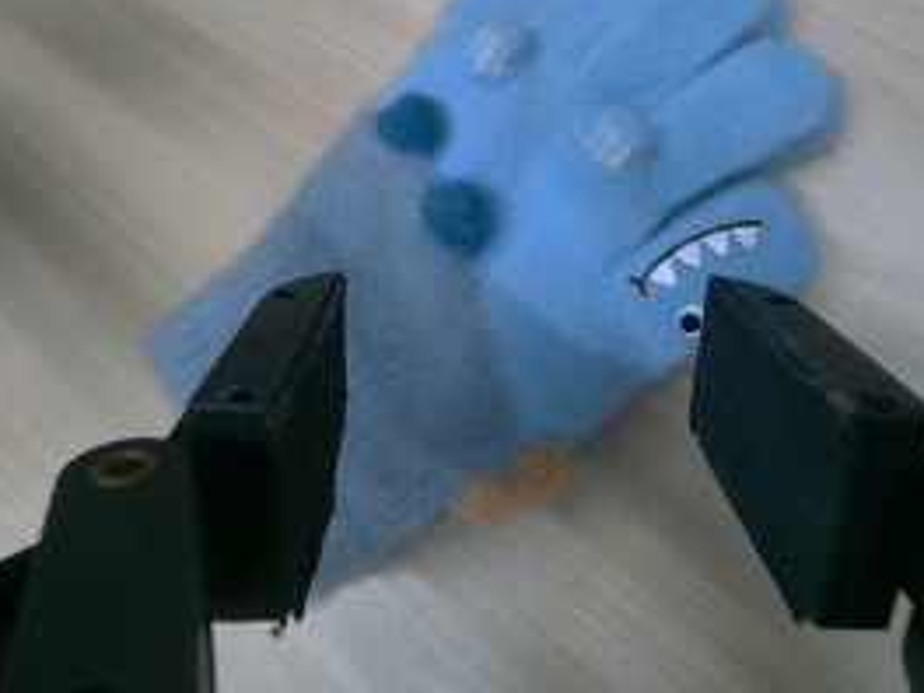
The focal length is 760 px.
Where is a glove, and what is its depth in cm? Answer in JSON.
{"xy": [544, 222], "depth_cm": 14.0}
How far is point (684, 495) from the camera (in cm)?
13.4
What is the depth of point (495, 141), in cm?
14.3
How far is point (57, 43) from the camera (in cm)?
20.5
